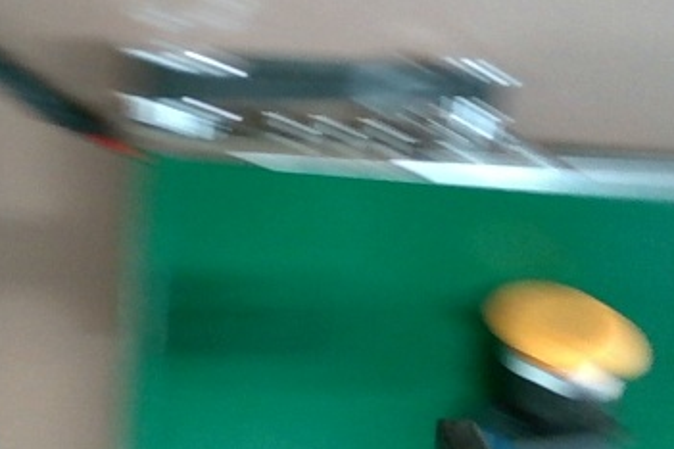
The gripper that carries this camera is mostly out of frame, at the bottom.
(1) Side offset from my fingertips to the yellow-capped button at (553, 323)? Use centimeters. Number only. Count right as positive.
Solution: 10.0
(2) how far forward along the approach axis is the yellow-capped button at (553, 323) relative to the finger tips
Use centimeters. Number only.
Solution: 7.0
